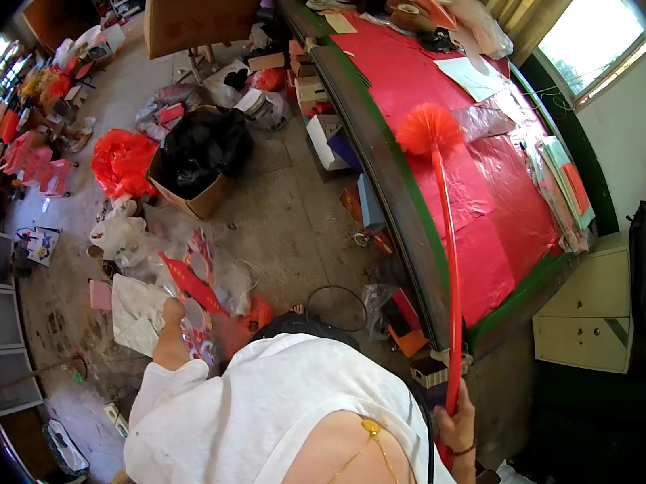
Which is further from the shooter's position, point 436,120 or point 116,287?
point 116,287

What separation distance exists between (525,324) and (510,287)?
1.294 metres

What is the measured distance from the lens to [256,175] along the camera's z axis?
152.9 cm

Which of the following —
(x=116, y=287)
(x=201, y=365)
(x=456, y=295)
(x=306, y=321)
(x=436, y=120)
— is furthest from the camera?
(x=116, y=287)

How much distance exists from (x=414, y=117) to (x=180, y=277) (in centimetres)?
87.8

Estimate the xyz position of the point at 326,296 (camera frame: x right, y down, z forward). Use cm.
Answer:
(1.9, 29.1, 132.0)

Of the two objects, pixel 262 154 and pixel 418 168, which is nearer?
pixel 418 168

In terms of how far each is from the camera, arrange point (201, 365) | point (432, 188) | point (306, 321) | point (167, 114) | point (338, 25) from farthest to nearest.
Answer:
point (167, 114), point (338, 25), point (432, 188), point (306, 321), point (201, 365)

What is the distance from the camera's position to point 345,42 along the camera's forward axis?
2.766ft

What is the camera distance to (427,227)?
652mm

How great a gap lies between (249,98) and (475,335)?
1.801 metres

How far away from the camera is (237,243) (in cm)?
139.3

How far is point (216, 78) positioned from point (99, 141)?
1147 mm

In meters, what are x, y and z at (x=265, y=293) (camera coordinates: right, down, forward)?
(-0.321, 0.285, 1.346)

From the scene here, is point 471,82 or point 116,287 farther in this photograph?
point 116,287

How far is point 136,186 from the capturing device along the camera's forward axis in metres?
1.271

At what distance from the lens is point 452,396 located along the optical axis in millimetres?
326

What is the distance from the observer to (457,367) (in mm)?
353

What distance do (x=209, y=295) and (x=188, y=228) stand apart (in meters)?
0.666

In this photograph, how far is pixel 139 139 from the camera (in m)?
1.369

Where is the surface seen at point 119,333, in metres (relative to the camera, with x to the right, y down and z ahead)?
(-1.207, 0.550, 1.033)

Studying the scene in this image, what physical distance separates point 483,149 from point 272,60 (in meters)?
1.629

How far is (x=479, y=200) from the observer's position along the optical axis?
734 millimetres
